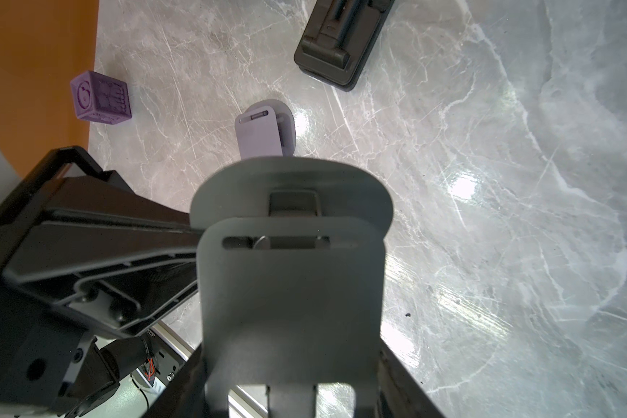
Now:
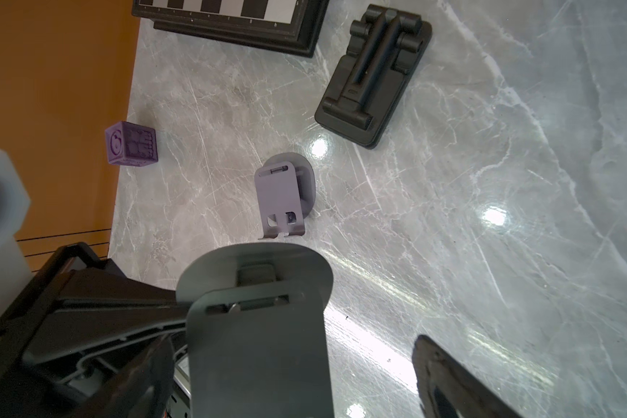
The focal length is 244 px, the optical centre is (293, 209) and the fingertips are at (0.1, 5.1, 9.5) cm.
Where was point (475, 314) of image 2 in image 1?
[440, 240]
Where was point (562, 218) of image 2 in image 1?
[515, 146]
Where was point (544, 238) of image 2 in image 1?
[499, 165]
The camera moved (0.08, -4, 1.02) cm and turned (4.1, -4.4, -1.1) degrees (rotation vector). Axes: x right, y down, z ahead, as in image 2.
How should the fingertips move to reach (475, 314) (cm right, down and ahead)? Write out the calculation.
In image 1: (440, 240)
Lens distortion: small, but non-square pixels can throw off triangulation
Depth by eye ≈ 22.2 cm
Right of the camera ≈ 16.7 cm
Down from the camera ≈ 8.9 cm
Offset = (right, down, depth) - fingertips = (16.7, 8.9, 22.2) - (0.1, 5.1, 9.5) = (16.6, 3.8, 12.7) cm
Between the fingers? no
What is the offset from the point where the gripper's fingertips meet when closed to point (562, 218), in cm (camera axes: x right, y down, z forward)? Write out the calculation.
In image 1: (515, 146)
Lens distortion: small, but non-square pixels can throw off triangulation
Depth by eye ≈ 19.2 cm
Right of the camera = (x - centre x) * depth / focal length = (562 - 293) * 19.2 / 244 = 21.2 cm
Down from the camera = (y - centre y) * depth / focal length = (218 - 209) * 19.2 / 244 = 0.7 cm
Offset = (right, down, depth) - fingertips = (21.2, 0.7, 19.2) - (0.1, 5.1, 9.5) = (21.1, -4.4, 9.7) cm
Between the fingers? no
